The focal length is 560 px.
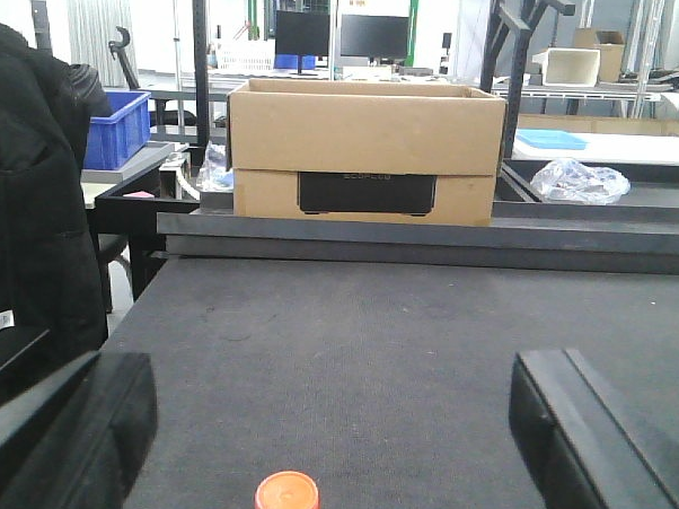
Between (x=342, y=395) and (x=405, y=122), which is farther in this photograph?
(x=405, y=122)

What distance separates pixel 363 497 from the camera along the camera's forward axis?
510 millimetres

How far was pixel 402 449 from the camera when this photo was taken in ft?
1.853

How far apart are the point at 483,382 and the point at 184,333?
15.23 inches

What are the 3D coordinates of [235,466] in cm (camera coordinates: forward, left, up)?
(53.6, 9.8, -19.9)

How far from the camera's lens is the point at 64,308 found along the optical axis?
3.429 feet

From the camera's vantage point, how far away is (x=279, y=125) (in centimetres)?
89.0

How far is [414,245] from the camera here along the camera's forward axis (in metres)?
0.965

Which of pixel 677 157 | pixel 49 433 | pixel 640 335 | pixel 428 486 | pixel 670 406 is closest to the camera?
pixel 49 433

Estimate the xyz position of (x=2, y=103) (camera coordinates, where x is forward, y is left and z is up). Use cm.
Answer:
(95.2, 58.5, 26.3)

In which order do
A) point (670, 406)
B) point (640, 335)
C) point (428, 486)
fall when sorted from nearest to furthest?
1. point (428, 486)
2. point (670, 406)
3. point (640, 335)

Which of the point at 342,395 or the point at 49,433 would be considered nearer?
the point at 49,433

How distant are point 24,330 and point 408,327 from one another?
646mm

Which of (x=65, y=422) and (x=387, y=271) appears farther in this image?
(x=387, y=271)

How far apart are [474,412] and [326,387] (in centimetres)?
16.5

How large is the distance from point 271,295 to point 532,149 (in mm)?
1550

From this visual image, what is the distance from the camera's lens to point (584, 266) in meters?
0.980

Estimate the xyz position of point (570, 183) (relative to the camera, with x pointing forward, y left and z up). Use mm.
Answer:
(1651, -676, 210)

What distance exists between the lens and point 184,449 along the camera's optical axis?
553 millimetres

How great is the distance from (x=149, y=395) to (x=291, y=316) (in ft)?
2.301

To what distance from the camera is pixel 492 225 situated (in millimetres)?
1115

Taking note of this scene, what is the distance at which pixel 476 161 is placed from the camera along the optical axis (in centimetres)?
94.1

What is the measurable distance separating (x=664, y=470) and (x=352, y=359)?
2.091ft
